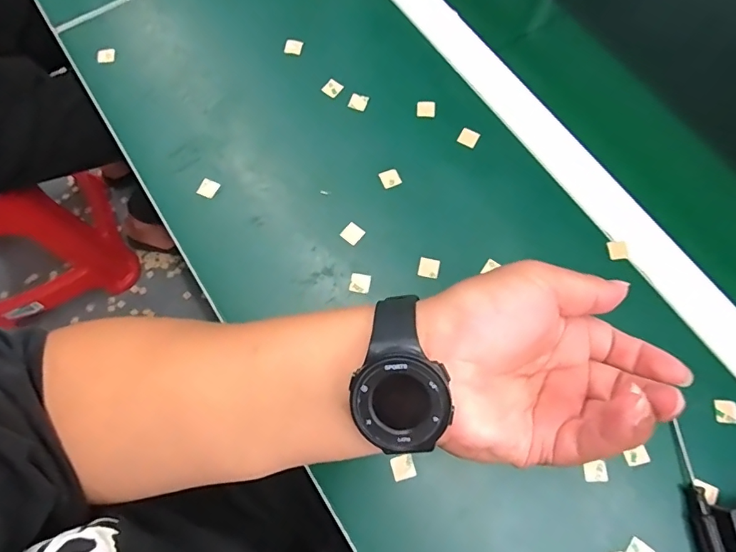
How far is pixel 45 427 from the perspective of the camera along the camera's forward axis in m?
0.228

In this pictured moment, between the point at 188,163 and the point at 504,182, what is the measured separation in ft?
0.908

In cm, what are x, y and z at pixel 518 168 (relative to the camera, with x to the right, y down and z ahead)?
(13.1, -9.4, 41.0)

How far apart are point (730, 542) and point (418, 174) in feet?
1.108

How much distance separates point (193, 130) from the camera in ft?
1.393

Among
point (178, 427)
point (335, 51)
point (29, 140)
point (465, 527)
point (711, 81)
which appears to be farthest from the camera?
point (711, 81)

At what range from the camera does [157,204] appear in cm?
39.6

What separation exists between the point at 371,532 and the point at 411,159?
0.968 feet

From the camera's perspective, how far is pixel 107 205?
1.166m

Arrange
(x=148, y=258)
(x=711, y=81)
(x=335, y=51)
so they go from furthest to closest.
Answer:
(x=148, y=258) → (x=711, y=81) → (x=335, y=51)

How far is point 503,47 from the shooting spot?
2.489ft

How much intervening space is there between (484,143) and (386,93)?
102 mm

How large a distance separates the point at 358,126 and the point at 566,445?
318mm

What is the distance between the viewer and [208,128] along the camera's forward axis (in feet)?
1.386

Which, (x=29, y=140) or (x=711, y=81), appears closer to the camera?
(x=29, y=140)

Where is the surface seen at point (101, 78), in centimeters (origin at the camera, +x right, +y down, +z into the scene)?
(-25.1, -18.6, 44.2)

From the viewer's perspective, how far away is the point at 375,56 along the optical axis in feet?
1.479

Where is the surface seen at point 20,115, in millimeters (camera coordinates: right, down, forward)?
(-477, -220, 645)

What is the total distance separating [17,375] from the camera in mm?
226

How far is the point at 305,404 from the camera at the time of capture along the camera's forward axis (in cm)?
21.5

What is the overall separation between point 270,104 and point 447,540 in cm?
38.3

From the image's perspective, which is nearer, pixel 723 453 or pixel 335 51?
pixel 723 453

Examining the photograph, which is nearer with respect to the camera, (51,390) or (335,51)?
(51,390)
